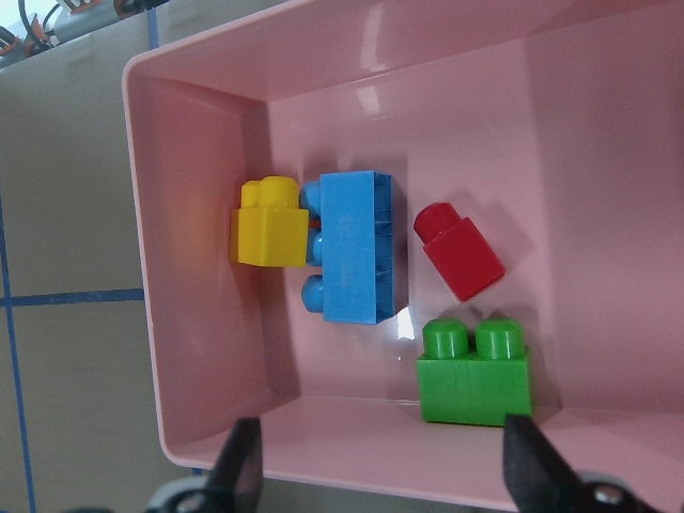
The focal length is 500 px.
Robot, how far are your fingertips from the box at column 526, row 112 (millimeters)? 217 millimeters
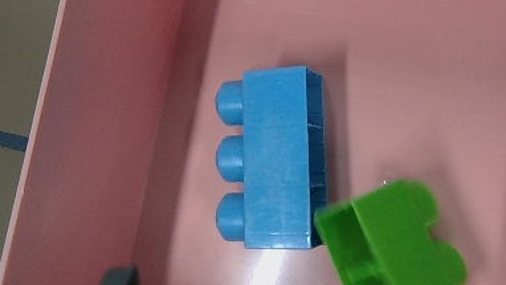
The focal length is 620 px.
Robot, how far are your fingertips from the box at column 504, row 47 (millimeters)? 210 millimeters
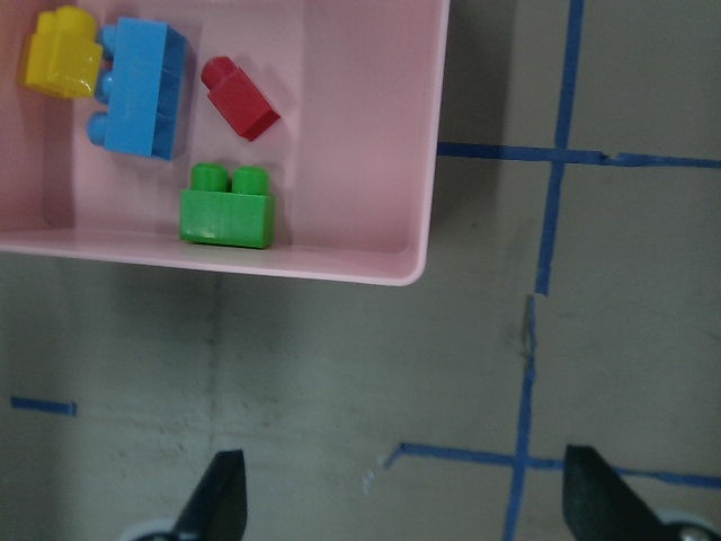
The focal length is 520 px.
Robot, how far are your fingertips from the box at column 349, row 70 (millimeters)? 312 millimeters
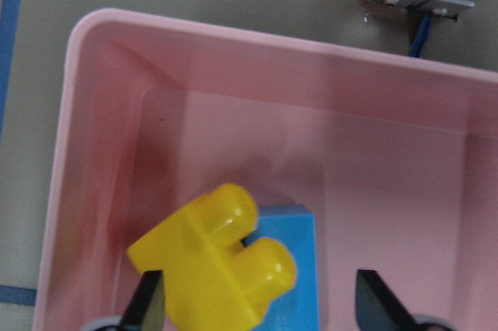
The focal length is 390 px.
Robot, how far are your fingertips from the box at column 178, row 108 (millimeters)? 119 millimeters
